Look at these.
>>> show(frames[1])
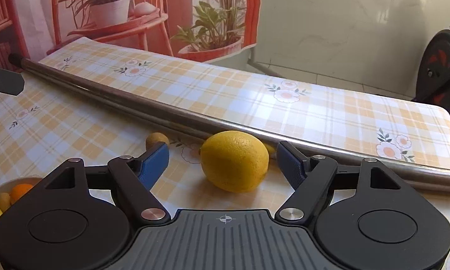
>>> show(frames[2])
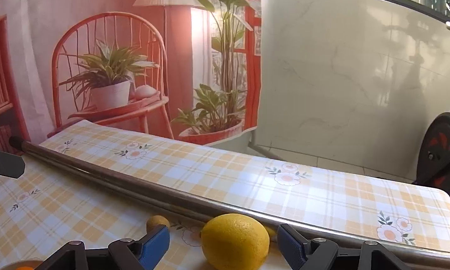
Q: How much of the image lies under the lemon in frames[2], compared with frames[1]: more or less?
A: less
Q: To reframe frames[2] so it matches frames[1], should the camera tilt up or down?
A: down
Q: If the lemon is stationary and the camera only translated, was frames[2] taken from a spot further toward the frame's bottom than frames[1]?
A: no
